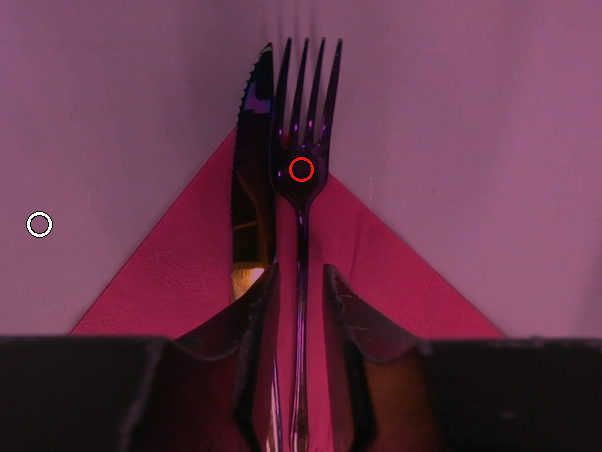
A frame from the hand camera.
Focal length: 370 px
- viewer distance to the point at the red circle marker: 14.3 centimetres
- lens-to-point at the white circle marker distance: 14.6 centimetres
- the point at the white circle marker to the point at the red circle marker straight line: 10.7 centimetres
